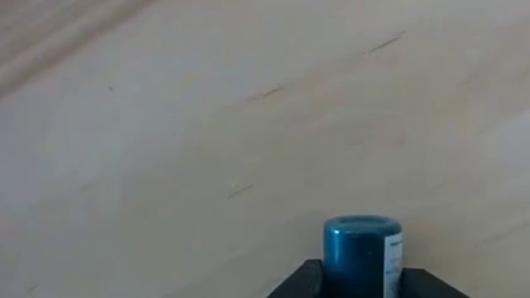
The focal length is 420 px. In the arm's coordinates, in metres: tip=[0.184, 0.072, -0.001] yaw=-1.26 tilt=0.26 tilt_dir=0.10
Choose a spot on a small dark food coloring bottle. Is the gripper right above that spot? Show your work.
Small dark food coloring bottle: at (362, 262)
Where the gripper would land: (365, 282)
Offset right in the image ≈ -0.002 m
Offset up in the image ≈ 0.007 m
Image right, in the arm's axes = (cos(yaw), sin(yaw)) = (cos(-1.26), sin(-1.26)) = (0.306, -0.952)
Image up, in the arm's axes = (-sin(yaw), cos(yaw)) = (0.952, 0.306)
Move = offset right · image right + offset up · image up = -0.002 · (0.306, -0.952) + 0.007 · (0.952, 0.306) = (0.006, 0.004) m
Goal = tip + move = (0.184, 0.072) + (0.006, 0.004) = (0.190, 0.076) m
Distance to move = √(0.006² + 0.004²) = 0.007 m
Lined up (within 0.02 m)? 0.007 < 0.02, so yes
